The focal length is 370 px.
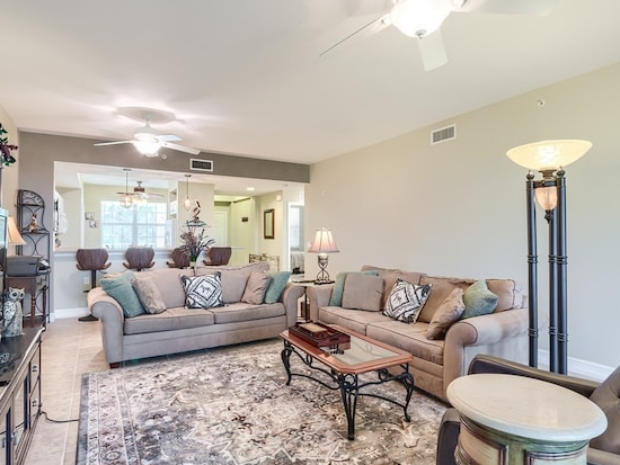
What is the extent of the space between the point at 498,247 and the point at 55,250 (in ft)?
19.8

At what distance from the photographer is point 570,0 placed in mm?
2259

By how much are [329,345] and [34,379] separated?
188 cm

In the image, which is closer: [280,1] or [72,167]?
[280,1]

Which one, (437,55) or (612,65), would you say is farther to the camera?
(612,65)

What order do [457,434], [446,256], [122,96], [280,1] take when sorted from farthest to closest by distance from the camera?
[446,256] → [122,96] → [280,1] → [457,434]

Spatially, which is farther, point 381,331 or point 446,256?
point 446,256

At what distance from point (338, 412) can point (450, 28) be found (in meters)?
2.79

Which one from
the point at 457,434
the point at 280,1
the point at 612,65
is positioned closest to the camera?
the point at 457,434

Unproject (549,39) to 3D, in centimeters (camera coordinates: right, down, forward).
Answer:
(177, -143, 271)

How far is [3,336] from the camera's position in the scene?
220 centimetres

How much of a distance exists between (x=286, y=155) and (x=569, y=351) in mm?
4960

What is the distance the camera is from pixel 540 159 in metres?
2.32

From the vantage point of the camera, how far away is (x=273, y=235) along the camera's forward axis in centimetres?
1034

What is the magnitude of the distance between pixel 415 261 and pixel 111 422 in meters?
3.85

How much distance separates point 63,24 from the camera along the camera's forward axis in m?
2.46

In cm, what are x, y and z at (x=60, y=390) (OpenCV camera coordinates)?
(-201, 127, 294)

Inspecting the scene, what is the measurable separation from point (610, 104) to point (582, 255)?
1330 millimetres

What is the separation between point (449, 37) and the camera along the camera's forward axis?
2.66 m

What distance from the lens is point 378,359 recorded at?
8.07ft

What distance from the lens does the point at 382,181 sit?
5.54 meters

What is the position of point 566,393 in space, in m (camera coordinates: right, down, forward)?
(0.79, 0.50, 1.12)

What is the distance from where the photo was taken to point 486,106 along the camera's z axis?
4.07m
